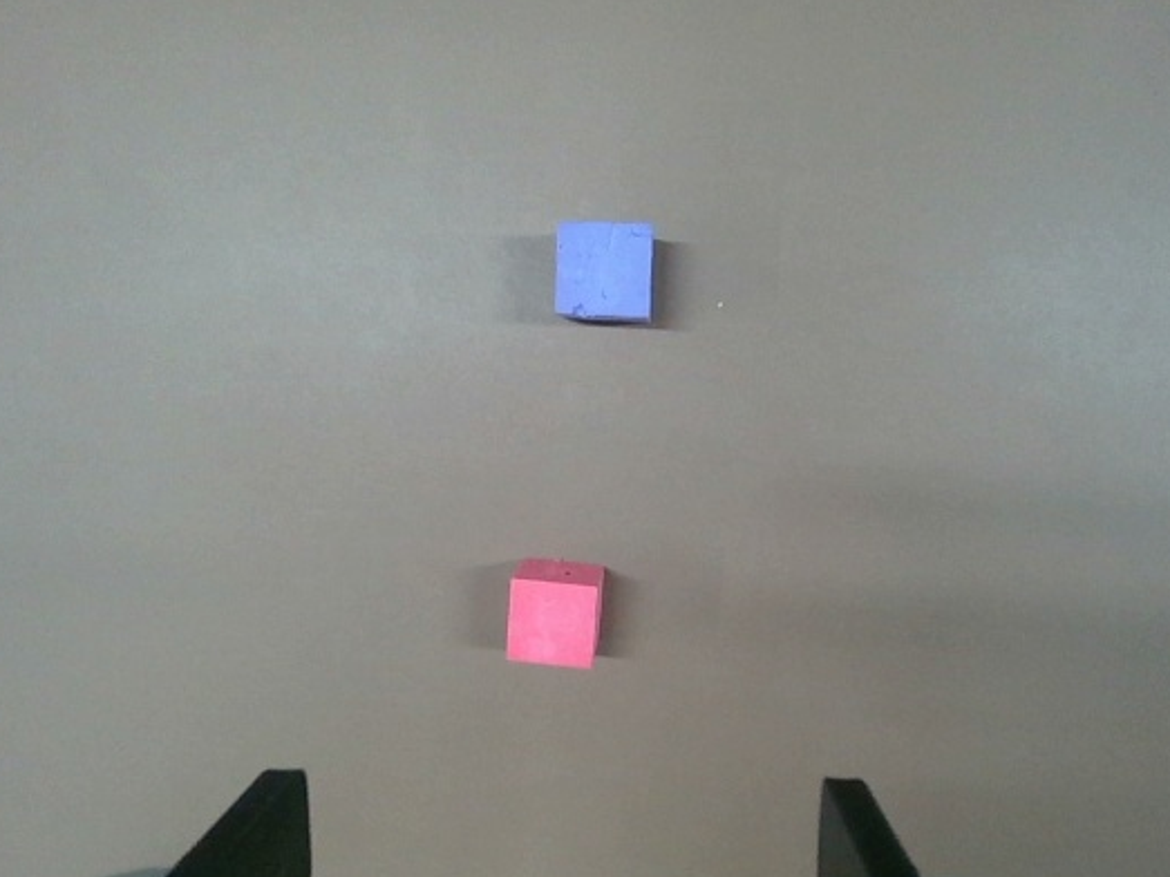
When a scanner sweeps this picture from top to bottom, does it reach the purple-blue cube @ (x=605, y=256) later than the red-pink cube @ (x=555, y=596)?
no
If the photo were flipped upside down, which of the red-pink cube @ (x=555, y=596) or the purple-blue cube @ (x=605, y=256) would end up nearer the top edge?
the red-pink cube
